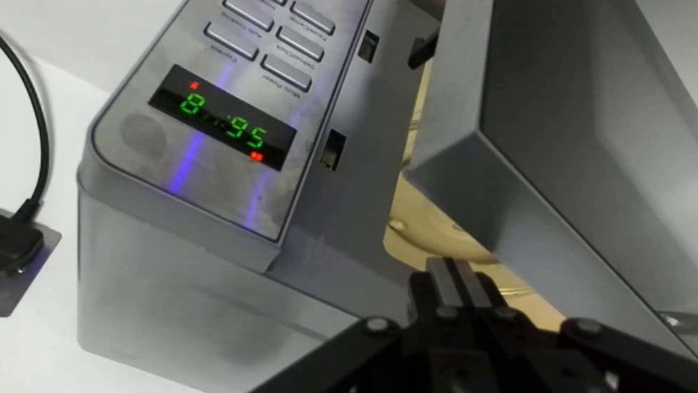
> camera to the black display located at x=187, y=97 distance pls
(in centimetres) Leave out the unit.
19.1
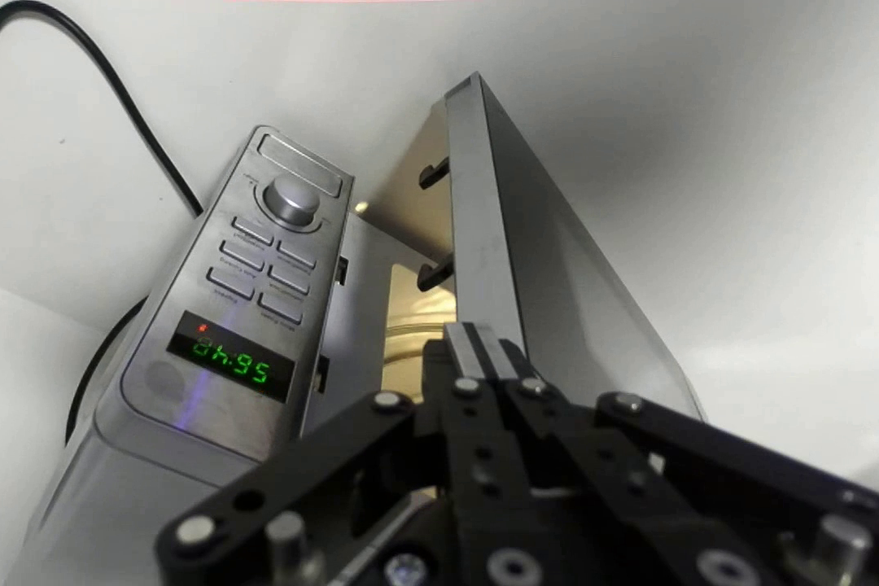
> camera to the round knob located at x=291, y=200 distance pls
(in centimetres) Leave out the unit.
31.6
